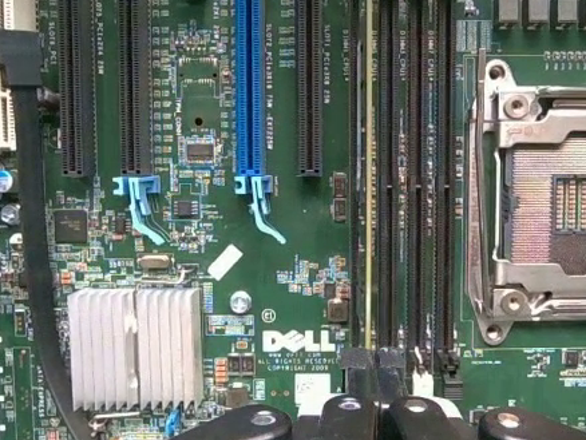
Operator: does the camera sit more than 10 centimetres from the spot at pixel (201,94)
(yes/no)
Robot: Yes
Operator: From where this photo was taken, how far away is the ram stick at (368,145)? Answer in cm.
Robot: Estimated at 18.3 centimetres.
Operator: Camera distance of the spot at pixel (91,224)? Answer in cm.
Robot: 19.7 centimetres, roughly.
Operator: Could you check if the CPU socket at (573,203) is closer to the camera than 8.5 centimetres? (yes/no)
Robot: No
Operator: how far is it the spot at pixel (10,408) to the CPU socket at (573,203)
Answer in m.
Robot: approx 0.221 metres
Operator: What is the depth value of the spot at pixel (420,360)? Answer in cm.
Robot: Its depth is about 18.5 centimetres.
